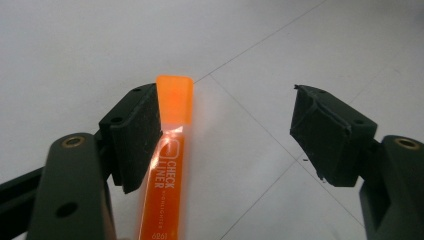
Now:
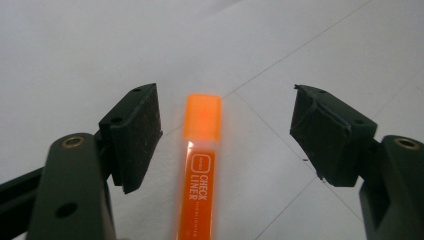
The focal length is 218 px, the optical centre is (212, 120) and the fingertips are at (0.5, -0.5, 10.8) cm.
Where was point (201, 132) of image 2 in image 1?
[169, 116]
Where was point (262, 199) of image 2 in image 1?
[237, 186]
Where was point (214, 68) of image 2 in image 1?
[187, 51]
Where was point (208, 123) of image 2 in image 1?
[178, 106]
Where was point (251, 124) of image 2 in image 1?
[227, 108]
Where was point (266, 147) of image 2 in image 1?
[243, 132]
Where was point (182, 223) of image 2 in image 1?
[146, 214]
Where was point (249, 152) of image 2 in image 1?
[224, 137]
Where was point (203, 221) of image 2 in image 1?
[170, 211]
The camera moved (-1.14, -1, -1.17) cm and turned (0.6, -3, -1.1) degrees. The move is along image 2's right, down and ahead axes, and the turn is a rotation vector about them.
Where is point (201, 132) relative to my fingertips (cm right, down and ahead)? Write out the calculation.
Same point in image 1: (169, 116)
Lens distortion: small
Without the rotation = (169, 116) rotated by (-0.6, 3, 1.1) degrees = (181, 118)
Parallax in x = 181 - 201 = -20 px
Pixels from centre = 181 - 212 = -31 px
Depth = (focal length * move right - pixels from centre * move ahead) / parallax = (218 * (-1.14) - (-31) * (-1.17)) / (-20) = (-248.52 - 36.27) / (-20) = -284.79 / (-20) = 14.2 cm
Right of the camera = (x - centre x) * depth / focal length = (201 - 212) * 14.2 / 218 = -0.7 cm
Down from the camera = (y - centre y) * depth / focal length = (132 - 120) * 14.2 / 218 = 0.8 cm
Offset = (right, down, depth) - fingertips = (-0.7, 0.8, 14.2) - (0.5, -0.5, 10.8) = (-1.2, 1.3, 3.4) cm
Between the fingers? no
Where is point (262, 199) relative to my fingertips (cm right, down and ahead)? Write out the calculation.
Same point in image 1: (237, 186)
Lens distortion: small
Without the rotation = (237, 186) rotated by (-0.6, 3, 1.1) degrees = (247, 190)
Parallax in x = 247 - 262 = -15 px
Pixels from centre = 247 - 212 = 35 px
Depth = (focal length * move right - pixels from centre * move ahead) / parallax = (218 * (-1.14) - 35 * (-1.17)) / (-15) = (-248.52 - (-40.95)) / (-15) = -207.57 / (-15) = 13.8 cm
Right of the camera = (x - centre x) * depth / focal length = (262 - 212) * 13.8 / 218 = 3.2 cm
Down from the camera = (y - centre y) * depth / focal length = (199 - 120) * 13.8 / 218 = 5.0 cm
Offset = (right, down, depth) - fingertips = (3.2, 5.0, 13.8) - (0.5, -0.5, 10.8) = (2.7, 5.5, 3.0) cm
Between the fingers? no
